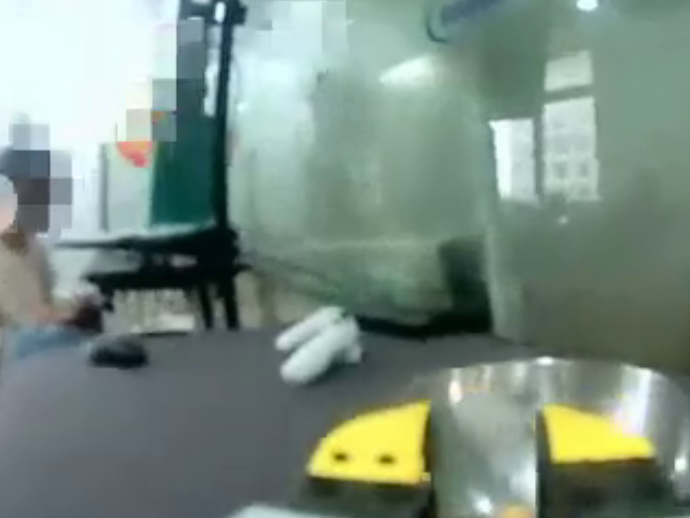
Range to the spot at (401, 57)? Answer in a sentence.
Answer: The depth is 32.4 in.
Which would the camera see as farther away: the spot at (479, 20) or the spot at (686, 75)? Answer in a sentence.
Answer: The spot at (479, 20) is more distant.
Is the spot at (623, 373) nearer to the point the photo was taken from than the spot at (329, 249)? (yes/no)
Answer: yes
